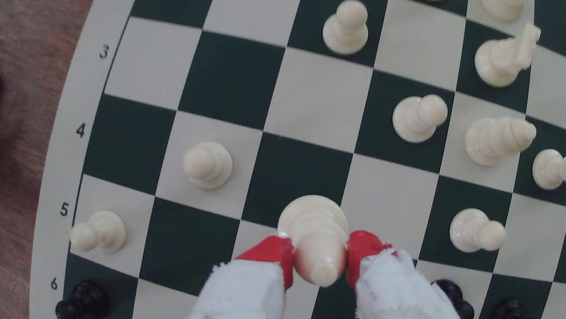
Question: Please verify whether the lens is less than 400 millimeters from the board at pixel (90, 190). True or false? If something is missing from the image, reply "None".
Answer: True.

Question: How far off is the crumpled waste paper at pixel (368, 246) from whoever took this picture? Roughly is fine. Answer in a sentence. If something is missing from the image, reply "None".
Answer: None

